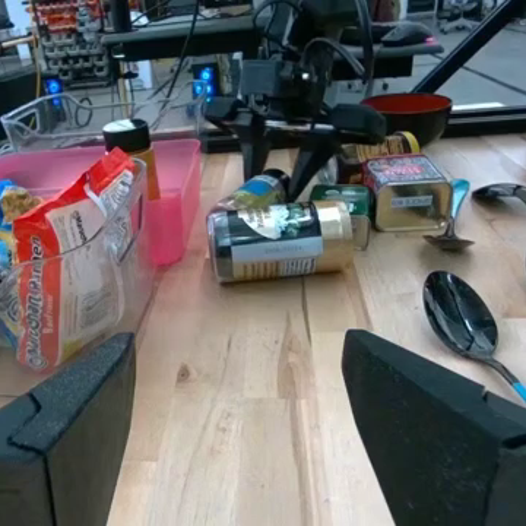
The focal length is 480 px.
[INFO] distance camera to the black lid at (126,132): 44.6 cm
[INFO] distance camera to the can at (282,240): 36.9 cm
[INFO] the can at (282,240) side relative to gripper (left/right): right
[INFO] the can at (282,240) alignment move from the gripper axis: right: 5.5 cm / down: 5.0 cm
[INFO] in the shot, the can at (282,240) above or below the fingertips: above
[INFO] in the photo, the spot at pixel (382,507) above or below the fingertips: below
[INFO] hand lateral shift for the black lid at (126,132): left: 7.8 cm
